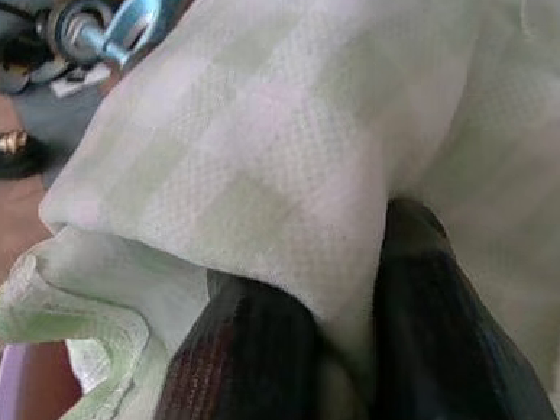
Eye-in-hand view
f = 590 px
In this image, the depth of the spot at pixel 194,396 is roughly 6 centimetres.
As far as I can tell, the spot at pixel 352,371 is 7 centimetres from the camera.
Comparing how far the spot at pixel 359,244 and the spot at pixel 61,54 are from the camera, the nearer is the spot at pixel 359,244.
